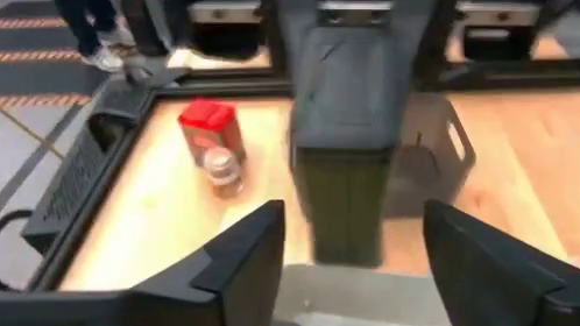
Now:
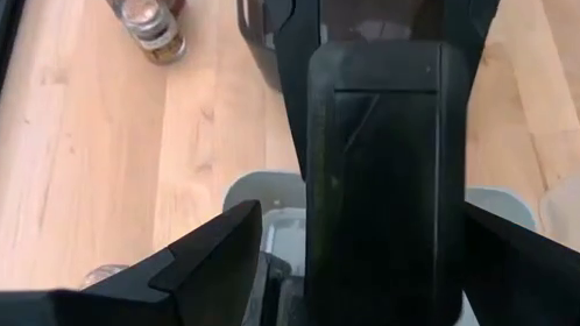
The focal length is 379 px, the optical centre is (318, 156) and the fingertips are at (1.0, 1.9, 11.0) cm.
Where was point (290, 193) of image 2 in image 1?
[316, 294]
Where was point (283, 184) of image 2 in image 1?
[311, 282]
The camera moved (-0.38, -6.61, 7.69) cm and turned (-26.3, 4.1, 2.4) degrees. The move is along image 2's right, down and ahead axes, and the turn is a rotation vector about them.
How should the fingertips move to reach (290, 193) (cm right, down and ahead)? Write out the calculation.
Same point in image 1: (316, 294)
Lens distortion: small
Corrected for the turn = (316, 294) rotated by (26.3, -4.1, -2.4) degrees = (291, 115)
Parallax in y = 115 - 193 = -78 px
Pixels from centre = 115 - 156 = -41 px
Depth = (focal length * move down - pixels from centre * move ahead) / parallax = (379 * (-6.61) - (-41) * 7.69) / (-78) = (-2505.19 - (-315.29)) / (-78) = -2189.9 / (-78) = 28.1 cm
Right of the camera = (x - centre x) * depth / focal length = (290 - 318) * 28.1 / 379 = -2.1 cm
Down from the camera = (y - centre y) * depth / focal length = (193 - 156) * 28.1 / 379 = 2.7 cm
Offset = (right, down, depth) - fingertips = (-2.1, 2.7, 28.1) - (1.0, 1.9, 11.0) = (-3.1, 0.8, 17.1) cm
Between the fingers? no
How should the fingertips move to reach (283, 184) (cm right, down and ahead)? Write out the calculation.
Same point in image 1: (311, 282)
Lens distortion: small
Corrected for the turn = (311, 282) rotated by (26.3, -4.1, -2.4) degrees = (286, 104)
Parallax in y = 104 - 184 = -80 px
Pixels from centre = 104 - 156 = -52 px
Depth = (focal length * move down - pixels from centre * move ahead) / parallax = (379 * (-6.61) - (-52) * 7.69) / (-80) = (-2505.19 - (-399.88)) / (-80) = -2105.31 / (-80) = 26.3 cm
Right of the camera = (x - centre x) * depth / focal length = (283 - 318) * 26.3 / 379 = -2.4 cm
Down from the camera = (y - centre y) * depth / focal length = (184 - 156) * 26.3 / 379 = 1.9 cm
Offset = (right, down, depth) - fingertips = (-2.4, 1.9, 26.3) - (1.0, 1.9, 11.0) = (-3.4, 0.0, 15.3) cm
Between the fingers? no
